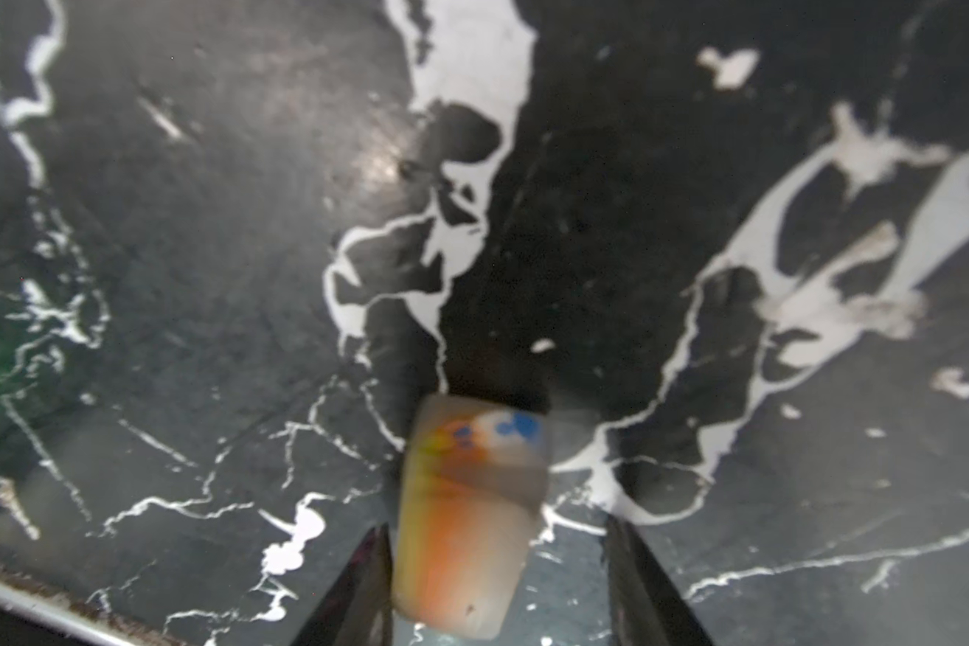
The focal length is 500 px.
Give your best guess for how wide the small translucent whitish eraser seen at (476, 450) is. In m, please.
0.021 metres.
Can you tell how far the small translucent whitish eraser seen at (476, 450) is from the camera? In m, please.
0.075 metres.
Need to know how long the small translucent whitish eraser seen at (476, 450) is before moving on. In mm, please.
34 millimetres.
